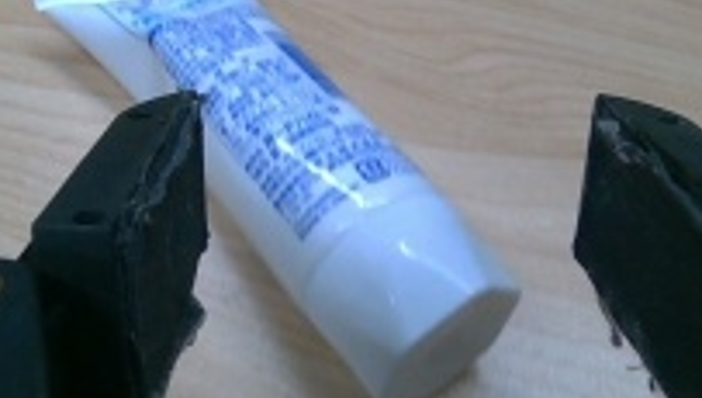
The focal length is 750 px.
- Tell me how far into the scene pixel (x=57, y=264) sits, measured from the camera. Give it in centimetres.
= 7.0
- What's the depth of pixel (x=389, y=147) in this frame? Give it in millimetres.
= 165
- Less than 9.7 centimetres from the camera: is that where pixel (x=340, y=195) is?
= no
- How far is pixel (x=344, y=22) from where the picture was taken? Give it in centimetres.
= 23.6
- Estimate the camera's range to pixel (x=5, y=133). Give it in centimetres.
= 20.8
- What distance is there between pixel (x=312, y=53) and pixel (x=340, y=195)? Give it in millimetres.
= 87
